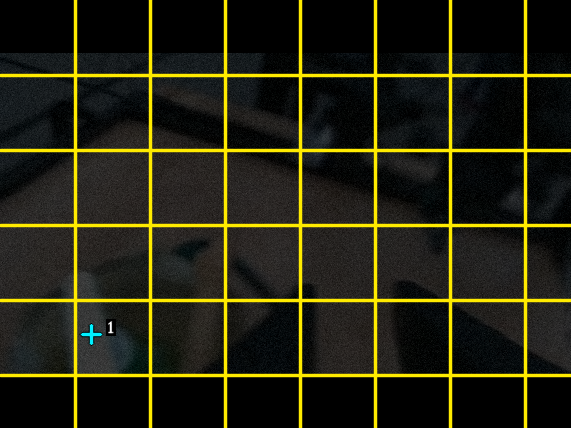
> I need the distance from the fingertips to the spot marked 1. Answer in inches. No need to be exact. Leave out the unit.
5
